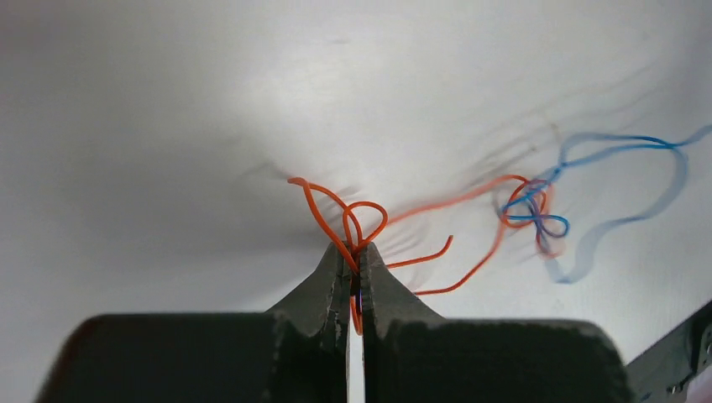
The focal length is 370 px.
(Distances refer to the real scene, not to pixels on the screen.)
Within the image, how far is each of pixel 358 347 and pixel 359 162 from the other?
97 millimetres

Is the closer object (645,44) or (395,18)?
(395,18)

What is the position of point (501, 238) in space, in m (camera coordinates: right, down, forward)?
(0.079, 0.018, 0.199)

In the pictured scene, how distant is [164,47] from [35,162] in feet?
0.18

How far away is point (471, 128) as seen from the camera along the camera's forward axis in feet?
0.55

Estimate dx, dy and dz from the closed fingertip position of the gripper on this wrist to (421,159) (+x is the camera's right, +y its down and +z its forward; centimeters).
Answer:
(3.0, -3.9, 1.5)

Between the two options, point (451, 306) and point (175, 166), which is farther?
point (451, 306)

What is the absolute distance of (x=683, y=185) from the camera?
25.0 cm

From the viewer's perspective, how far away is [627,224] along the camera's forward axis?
24.0cm

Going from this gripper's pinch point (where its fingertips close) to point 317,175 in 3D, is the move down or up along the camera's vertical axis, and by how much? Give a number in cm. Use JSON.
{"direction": "up", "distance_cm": 3.1}

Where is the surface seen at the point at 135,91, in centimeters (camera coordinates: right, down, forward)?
(-7.2, -3.7, 11.6)

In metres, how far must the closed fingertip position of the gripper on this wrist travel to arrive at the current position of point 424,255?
0.05

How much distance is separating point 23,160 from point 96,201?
2.2cm

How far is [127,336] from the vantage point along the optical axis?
3.2cm

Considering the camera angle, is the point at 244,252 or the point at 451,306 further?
the point at 451,306

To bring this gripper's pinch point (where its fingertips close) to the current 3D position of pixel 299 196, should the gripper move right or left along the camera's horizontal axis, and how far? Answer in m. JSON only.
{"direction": "left", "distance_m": 0.023}

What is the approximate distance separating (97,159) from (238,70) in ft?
0.18

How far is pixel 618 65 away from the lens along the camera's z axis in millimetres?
191

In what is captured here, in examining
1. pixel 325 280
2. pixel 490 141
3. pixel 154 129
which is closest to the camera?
pixel 325 280

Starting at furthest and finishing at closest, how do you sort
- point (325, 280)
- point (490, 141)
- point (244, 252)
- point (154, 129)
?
1. point (490, 141)
2. point (244, 252)
3. point (154, 129)
4. point (325, 280)

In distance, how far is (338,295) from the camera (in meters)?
0.09

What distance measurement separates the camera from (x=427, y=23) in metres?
0.14

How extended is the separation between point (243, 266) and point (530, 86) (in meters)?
0.16

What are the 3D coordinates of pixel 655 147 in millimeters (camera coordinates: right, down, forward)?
(189, -37, 225)

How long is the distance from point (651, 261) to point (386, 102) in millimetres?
254

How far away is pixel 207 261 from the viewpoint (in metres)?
0.14

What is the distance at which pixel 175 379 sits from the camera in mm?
30
